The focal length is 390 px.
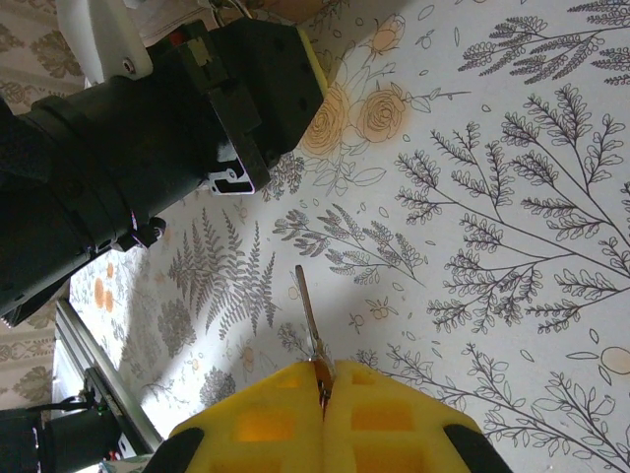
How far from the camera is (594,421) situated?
130mm

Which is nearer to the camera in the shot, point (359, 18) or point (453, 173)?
point (453, 173)

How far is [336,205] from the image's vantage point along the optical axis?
21.3 cm

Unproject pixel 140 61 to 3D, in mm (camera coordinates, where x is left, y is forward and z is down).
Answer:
(68, 145, -66)

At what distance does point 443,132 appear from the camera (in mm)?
169

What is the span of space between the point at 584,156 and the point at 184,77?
14.5cm

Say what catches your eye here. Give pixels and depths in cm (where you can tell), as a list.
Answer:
- thin metallic key [307,310]
- floral tabletop [512,197]: 14.9 cm

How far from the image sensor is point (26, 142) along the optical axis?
0.330ft

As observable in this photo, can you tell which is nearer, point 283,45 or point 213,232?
point 283,45

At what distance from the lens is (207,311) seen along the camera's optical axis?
31.0cm

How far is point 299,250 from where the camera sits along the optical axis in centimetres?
23.4

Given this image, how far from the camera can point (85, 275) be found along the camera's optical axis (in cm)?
55.1

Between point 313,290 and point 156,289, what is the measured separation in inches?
8.73

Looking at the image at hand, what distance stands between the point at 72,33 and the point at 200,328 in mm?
227

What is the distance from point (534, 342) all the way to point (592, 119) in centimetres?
8.2

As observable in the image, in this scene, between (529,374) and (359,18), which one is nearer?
(529,374)

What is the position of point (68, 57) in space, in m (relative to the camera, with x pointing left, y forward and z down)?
(0.395, 0.601, -0.282)

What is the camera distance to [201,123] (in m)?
0.151
